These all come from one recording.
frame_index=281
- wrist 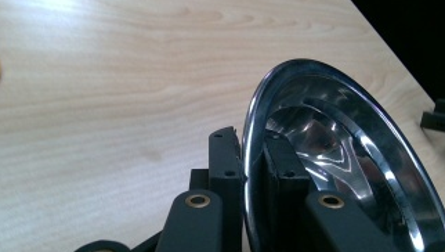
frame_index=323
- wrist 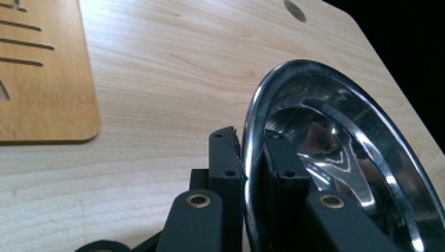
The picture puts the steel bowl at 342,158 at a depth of 18.0 centimeters.
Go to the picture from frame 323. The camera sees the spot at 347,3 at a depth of 129.1 centimeters.
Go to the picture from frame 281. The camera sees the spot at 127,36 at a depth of 24.3 centimeters.
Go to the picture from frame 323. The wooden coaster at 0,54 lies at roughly 17.2 centimeters from the camera.
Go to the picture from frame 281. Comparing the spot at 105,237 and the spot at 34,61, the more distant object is the spot at 34,61.
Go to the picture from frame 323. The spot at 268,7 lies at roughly 43.6 centimeters from the camera.
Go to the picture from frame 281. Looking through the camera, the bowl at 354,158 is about 17.9 centimeters away.
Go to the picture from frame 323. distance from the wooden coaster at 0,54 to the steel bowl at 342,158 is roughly 20.9 centimeters
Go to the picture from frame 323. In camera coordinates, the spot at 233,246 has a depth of 7.9 centimeters.
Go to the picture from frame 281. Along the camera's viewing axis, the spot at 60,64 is 19.8 centimeters out.
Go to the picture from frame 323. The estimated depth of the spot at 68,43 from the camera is 20.3 centimeters.
